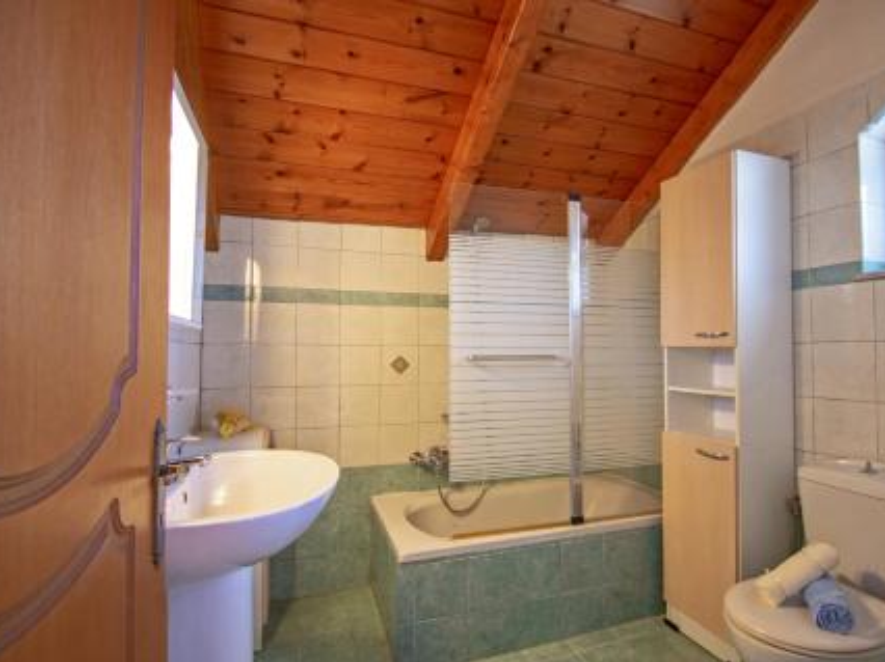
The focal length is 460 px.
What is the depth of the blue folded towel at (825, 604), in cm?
130.4
